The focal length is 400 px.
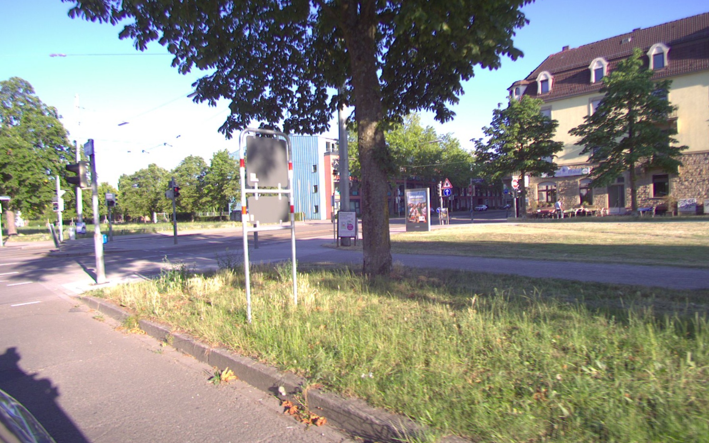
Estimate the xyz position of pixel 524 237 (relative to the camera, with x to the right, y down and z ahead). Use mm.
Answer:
(6832, 597, 16368)

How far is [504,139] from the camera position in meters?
28.8

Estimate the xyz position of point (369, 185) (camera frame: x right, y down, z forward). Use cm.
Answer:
(24, -58, 660)

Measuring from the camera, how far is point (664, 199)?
34503mm

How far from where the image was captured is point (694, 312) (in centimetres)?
471

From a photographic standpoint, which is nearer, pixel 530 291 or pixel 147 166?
pixel 530 291

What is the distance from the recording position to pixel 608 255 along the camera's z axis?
993 centimetres

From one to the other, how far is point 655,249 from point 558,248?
2226mm

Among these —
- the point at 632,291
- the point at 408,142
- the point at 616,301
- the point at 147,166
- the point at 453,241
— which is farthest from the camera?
the point at 147,166

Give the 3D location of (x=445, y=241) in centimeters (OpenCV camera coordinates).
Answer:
(355, 75, 1568)

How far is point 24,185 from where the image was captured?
30546 millimetres

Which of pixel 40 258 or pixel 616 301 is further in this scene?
pixel 40 258

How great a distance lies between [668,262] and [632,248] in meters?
2.86

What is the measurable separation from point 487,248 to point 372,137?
7.56m

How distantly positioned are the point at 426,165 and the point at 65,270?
5959 centimetres

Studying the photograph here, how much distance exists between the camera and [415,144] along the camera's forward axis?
6144 centimetres

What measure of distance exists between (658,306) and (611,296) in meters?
0.71

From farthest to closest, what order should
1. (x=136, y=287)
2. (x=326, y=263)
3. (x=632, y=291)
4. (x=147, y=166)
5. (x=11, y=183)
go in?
(x=147, y=166), (x=11, y=183), (x=326, y=263), (x=136, y=287), (x=632, y=291)

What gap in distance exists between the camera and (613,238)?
1404cm

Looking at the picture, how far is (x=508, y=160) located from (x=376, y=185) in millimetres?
25815

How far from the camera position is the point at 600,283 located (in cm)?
632

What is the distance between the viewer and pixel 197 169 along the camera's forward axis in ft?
205

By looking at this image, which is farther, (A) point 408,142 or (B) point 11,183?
(A) point 408,142
